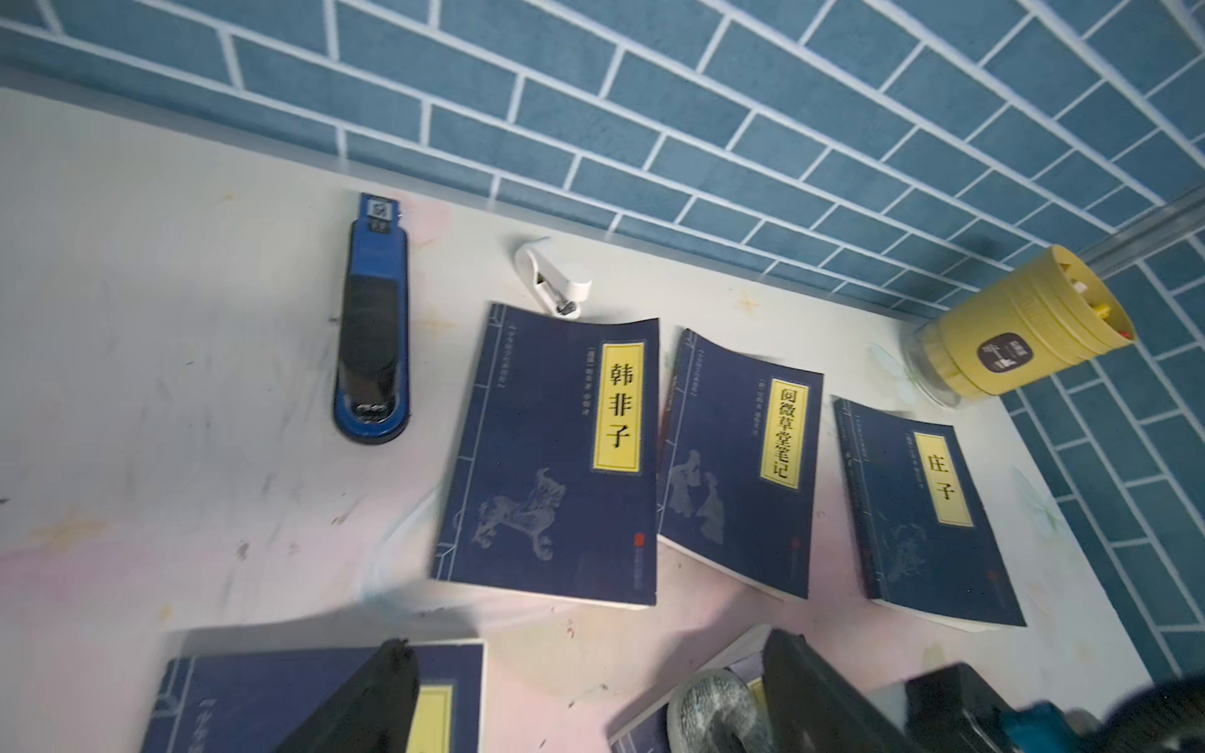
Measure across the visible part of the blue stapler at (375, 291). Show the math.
Real span ~ 14.9 cm
Edge pixels: (370, 445), (379, 196)
Span in the image = sqrt((379 - 370)**2 + (445 - 196)**2) = 249 px
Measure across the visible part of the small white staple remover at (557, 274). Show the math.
Real span ~ 4.3 cm
Edge pixels: (532, 294), (575, 261)
Span in the image = sqrt((575 - 532)**2 + (294 - 261)**2) = 54 px
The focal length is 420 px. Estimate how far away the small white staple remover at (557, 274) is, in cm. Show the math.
Depth = focal length * real span / span in the image = 420 * 4.3 / 54 = 33.4 cm
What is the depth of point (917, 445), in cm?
42.7
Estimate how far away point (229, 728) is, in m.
0.164
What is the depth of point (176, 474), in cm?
20.6
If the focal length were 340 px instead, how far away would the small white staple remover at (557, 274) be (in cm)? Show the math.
Depth = focal length * real span / span in the image = 340 * 4.3 / 54 = 27.1 cm
